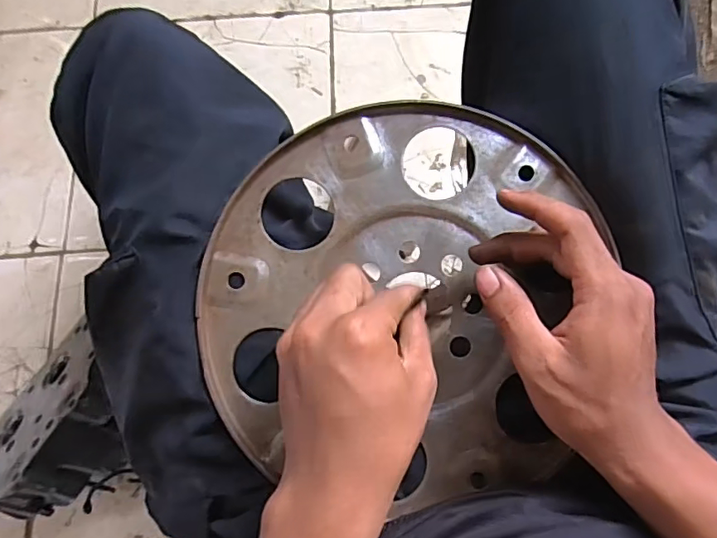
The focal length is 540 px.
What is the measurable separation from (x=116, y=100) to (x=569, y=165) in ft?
0.965

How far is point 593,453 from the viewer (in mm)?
270

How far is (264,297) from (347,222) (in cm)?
7.2

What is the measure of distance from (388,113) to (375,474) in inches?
8.73

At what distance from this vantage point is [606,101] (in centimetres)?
31.1

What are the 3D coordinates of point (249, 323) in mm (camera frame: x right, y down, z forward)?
(-67, 35, 359)

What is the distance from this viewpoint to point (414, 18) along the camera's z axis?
2.948ft

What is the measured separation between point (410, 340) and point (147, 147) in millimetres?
209

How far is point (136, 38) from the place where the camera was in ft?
1.242

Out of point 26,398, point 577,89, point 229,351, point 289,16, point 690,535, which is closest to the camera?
point 690,535

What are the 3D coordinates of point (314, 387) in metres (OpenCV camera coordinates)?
(-0.020, 0.058, 0.273)

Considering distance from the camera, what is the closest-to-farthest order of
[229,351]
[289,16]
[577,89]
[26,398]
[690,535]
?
[690,535]
[577,89]
[229,351]
[26,398]
[289,16]

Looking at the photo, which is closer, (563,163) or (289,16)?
(563,163)

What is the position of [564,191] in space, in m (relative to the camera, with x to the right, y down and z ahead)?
(0.136, -0.051, 0.340)

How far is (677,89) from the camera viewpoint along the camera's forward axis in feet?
1.002

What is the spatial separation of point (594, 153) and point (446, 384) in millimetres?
175

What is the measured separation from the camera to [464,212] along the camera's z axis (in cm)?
34.8

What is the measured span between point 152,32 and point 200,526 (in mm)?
327

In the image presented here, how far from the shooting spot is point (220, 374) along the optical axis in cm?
35.7

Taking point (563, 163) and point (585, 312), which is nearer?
point (585, 312)

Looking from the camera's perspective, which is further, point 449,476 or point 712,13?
point 712,13

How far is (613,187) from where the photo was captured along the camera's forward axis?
0.319 m

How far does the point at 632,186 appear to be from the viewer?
31.2 centimetres
